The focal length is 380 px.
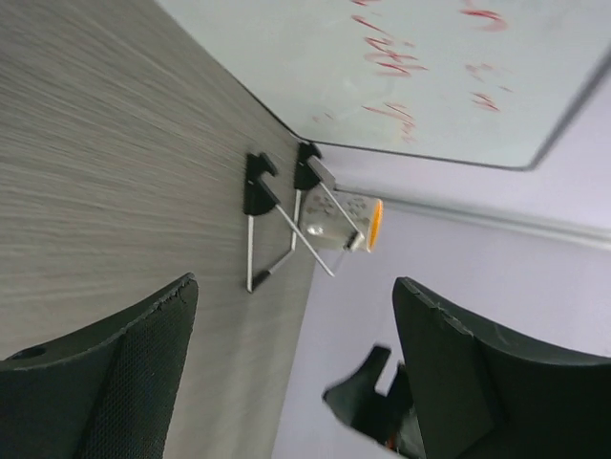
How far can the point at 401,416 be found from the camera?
1.285ft

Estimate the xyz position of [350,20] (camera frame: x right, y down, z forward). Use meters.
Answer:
(0.028, -0.132, 0.232)

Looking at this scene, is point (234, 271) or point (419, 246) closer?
point (234, 271)

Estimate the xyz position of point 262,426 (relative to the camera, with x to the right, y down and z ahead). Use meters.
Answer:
(-0.078, 0.343, 0.655)

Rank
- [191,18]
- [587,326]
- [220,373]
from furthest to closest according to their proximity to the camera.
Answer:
1. [587,326]
2. [220,373]
3. [191,18]

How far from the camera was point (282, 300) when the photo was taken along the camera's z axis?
617mm

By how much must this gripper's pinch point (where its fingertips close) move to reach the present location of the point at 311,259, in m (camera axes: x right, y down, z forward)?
(0.013, 0.035, 0.576)

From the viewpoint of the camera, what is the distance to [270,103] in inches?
16.60

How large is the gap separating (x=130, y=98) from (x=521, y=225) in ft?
2.405

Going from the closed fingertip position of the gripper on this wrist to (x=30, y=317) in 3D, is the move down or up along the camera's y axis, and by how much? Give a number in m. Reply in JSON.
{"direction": "down", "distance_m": 0.033}

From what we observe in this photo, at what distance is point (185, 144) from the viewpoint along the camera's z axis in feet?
1.056

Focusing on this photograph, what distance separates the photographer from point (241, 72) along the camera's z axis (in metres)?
0.353

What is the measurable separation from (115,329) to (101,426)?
0.022 meters

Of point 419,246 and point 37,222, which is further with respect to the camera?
point 419,246

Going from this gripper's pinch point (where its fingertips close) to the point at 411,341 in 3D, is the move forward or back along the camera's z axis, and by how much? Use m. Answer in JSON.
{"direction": "back", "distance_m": 0.026}

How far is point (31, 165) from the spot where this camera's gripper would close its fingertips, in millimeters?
169

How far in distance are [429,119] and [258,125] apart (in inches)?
7.46

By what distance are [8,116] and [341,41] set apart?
0.670 feet

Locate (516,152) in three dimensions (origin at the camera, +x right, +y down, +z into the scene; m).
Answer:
(0.219, -0.083, 0.389)

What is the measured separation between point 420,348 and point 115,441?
0.276 feet

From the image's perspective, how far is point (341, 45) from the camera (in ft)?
0.867

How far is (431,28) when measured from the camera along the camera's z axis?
0.221 metres

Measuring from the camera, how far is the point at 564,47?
8.25 inches

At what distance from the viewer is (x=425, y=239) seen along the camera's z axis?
796 mm

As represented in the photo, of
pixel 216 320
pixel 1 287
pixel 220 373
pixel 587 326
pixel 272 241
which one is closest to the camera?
pixel 1 287

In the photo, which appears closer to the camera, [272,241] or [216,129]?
[216,129]

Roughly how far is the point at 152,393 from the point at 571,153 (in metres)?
0.432
